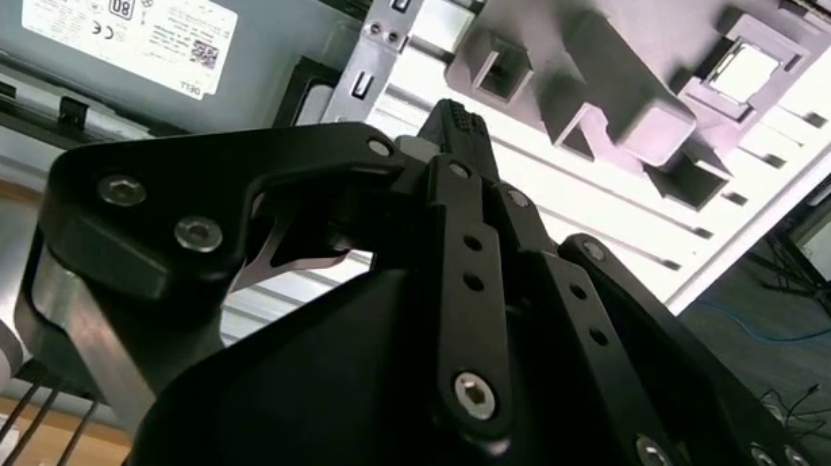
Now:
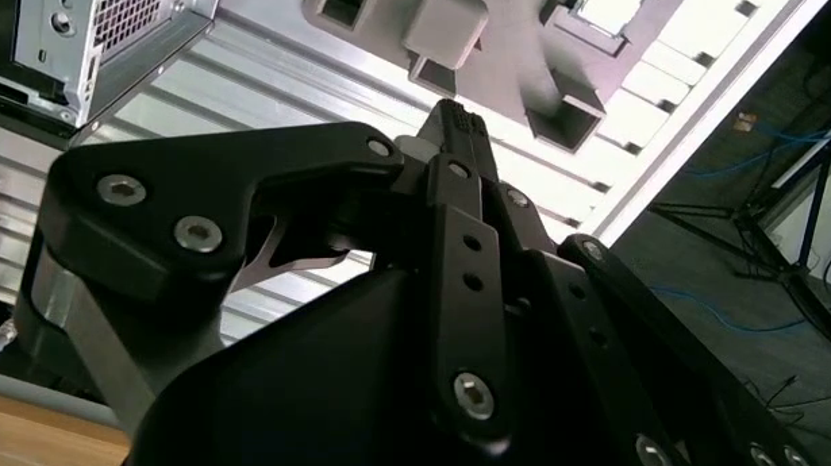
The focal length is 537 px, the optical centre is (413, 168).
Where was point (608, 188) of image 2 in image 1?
[711, 235]
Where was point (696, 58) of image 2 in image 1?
[807, 118]
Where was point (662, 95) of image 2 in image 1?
[773, 152]
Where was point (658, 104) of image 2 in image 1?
[766, 159]
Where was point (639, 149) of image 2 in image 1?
[745, 200]
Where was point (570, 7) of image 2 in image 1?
[703, 78]
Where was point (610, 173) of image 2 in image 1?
[714, 222]
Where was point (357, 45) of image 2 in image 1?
[493, 108]
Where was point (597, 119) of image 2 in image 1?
[725, 181]
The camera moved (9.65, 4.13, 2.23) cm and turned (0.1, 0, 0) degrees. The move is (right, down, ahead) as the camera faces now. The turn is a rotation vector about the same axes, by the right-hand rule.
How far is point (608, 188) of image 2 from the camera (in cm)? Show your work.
In image 1: (711, 235)
Lens distortion: small
Corrected for the turn = (711, 235) rotated by (-0.1, 0, 0) degrees = (711, 236)
Shift in x = 711 - 608 = 103 px
Pixels from centre = 711 - 413 = 298 px
Depth = (focal length × move right - pixels from centre × move ahead) / shift = (537 × 9.65 - 298 × 2.23) / 103 = (5182.05 - 664.54) / 103 = 4517.51 / 103 = 43.9 cm
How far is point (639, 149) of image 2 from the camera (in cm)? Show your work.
In image 1: (745, 200)
Lens distortion: small
Corrected for the turn = (745, 200) rotated by (-0.1, 0, 0) degrees = (745, 201)
Shift in x = 745 - 639 = 106 px
Pixels from centre = 745 - 413 = 332 px
Depth = (focal length × move right - pixels from centre × move ahead) / shift = (537 × 9.65 - 332 × 2.23) / 106 = (5182.05 - 740.36) / 106 = 4441.69 / 106 = 41.9 cm
